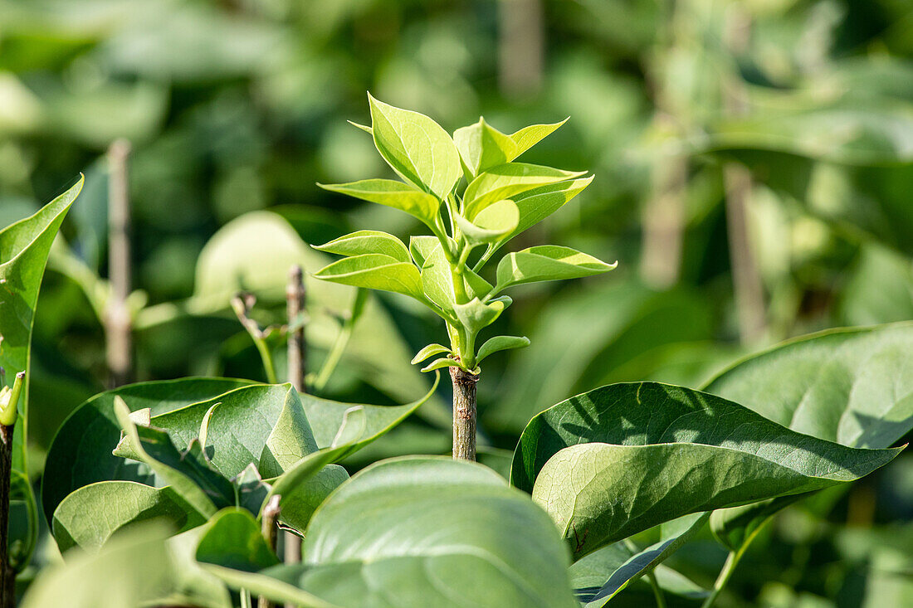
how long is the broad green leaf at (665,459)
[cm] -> 9.6
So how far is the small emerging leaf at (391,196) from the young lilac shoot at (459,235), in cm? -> 2.1
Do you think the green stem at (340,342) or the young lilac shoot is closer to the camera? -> young lilac shoot
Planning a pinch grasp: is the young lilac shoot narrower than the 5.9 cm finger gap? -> No
